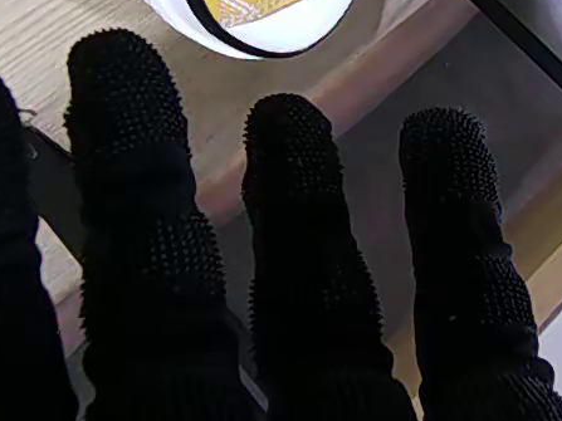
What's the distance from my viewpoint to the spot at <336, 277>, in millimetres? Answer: around 106 mm
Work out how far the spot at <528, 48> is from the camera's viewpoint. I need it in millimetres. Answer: around 442 mm
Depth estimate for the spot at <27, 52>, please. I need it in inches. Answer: around 8.1 in
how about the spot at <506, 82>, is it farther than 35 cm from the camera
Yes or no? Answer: yes
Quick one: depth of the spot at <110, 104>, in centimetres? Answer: around 9.3 cm
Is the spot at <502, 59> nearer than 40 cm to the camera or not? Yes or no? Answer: no
